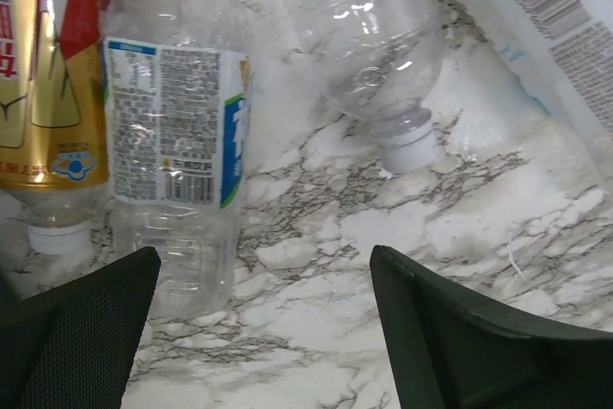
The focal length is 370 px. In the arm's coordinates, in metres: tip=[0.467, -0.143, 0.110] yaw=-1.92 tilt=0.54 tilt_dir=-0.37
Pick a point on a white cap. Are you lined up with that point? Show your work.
White cap: at (54, 241)
Spot straight below the gripper: (266, 187)
Error right in the image ~ -0.111 m
Error up in the image ~ -0.016 m
Image right, in the arm's axes = (cos(yaw), sin(yaw)) = (cos(-1.92), sin(-1.92)) = (-0.342, -0.940)
Image up, in the arm's axes = (-sin(yaw), cos(yaw)) = (0.940, -0.342)
Move = error right * image right + error up * image up = -0.111 * (-0.342, -0.940) + (-0.016) * (0.940, -0.342) = (0.023, 0.110) m
New position = tip + move = (0.467, -0.143) + (0.023, 0.110) = (0.490, -0.033) m
Distance to move = sqrt(0.023**2 + 0.110**2) = 0.112 m
Lined up (within 0.02 m)? 0.112 >= 0.02, so no
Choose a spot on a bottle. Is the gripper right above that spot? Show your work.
Bottle: at (178, 38)
Spot straight below the gripper: (266, 187)
Error right in the image ~ -0.034 m
Error up in the image ~ 0.080 m
Image right, in the arm's axes = (cos(yaw), sin(yaw)) = (cos(-1.92), sin(-1.92)) = (-0.342, -0.940)
Image up, in the arm's axes = (-sin(yaw), cos(yaw)) = (0.940, -0.342)
Move = error right * image right + error up * image up = -0.034 * (-0.342, -0.940) + 0.080 * (0.940, -0.342) = (0.087, 0.005) m
New position = tip + move = (0.467, -0.143) + (0.087, 0.005) = (0.554, -0.138) m
Distance to move = sqrt(0.087**2 + 0.005**2) = 0.087 m
Lined up (within 0.02 m)? 0.087 >= 0.02, so no
